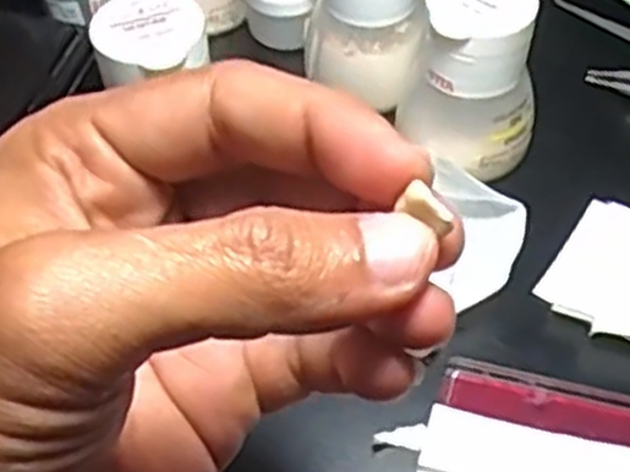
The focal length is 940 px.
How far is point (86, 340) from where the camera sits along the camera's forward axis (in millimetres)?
136

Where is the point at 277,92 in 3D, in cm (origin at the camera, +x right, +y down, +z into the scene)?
(-0.7, -2.5, 17.1)

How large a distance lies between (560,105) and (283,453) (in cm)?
18.5

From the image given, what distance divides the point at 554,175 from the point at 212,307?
0.235m

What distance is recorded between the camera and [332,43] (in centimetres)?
36.1

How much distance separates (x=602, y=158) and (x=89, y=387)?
266mm

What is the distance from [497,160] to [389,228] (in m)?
0.192

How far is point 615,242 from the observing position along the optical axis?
322mm

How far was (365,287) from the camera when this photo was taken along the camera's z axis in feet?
0.497

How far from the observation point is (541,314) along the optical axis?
316mm

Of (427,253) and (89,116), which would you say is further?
(89,116)

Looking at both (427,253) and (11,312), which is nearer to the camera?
(11,312)

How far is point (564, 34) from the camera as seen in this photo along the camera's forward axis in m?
0.392

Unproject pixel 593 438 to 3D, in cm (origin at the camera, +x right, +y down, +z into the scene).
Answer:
(8.3, 6.0, 27.1)

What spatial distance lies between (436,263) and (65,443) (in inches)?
2.64

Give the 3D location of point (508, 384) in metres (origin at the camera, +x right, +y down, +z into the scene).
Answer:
(0.061, 0.047, 0.291)

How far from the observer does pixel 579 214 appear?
333 mm

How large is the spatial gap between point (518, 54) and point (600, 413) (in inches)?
4.77

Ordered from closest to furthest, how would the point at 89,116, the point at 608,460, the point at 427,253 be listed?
the point at 427,253 < the point at 89,116 < the point at 608,460

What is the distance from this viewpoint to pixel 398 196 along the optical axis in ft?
0.526

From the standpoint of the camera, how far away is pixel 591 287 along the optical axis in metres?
0.311

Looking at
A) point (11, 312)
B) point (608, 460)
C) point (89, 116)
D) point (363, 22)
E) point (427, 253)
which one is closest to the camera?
point (11, 312)

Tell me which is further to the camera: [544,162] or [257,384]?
[544,162]
